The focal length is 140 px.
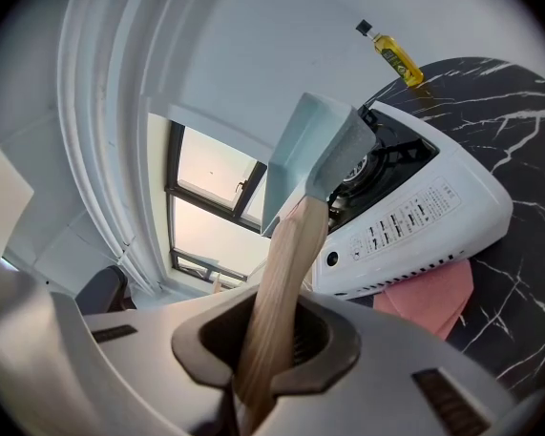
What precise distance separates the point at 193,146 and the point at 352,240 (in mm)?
1465

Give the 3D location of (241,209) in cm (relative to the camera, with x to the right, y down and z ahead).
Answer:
(-36.3, -9.9, 163.9)

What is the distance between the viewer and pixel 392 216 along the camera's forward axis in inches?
5.44

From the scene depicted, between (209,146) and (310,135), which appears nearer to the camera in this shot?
(310,135)

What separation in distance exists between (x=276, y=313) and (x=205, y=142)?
1.418 metres

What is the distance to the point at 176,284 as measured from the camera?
10.319 feet

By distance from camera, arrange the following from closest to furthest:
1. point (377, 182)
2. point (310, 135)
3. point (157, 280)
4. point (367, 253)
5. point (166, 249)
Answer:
point (367, 253), point (377, 182), point (310, 135), point (166, 249), point (157, 280)

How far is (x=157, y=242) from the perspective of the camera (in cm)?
186.4

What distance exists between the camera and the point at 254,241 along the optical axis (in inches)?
82.38

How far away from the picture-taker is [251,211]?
170.0cm

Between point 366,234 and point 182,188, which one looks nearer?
point 366,234

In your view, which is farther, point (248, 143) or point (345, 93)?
point (248, 143)

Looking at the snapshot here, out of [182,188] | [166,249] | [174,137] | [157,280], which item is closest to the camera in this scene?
[174,137]

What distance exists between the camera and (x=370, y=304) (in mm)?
180

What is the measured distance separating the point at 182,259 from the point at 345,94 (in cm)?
355.3

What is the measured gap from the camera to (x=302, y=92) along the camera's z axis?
2.028 feet

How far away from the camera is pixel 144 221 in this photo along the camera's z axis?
1.539 meters

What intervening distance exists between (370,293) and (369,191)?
0.149m

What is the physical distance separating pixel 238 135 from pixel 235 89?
10.86 inches

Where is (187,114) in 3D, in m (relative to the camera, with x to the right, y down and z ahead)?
(-0.537, -0.651, 0.722)

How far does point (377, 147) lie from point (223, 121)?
893mm

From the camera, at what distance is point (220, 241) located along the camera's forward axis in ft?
7.234

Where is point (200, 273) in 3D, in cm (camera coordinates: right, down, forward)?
(-179.2, 138.6, 328.1)
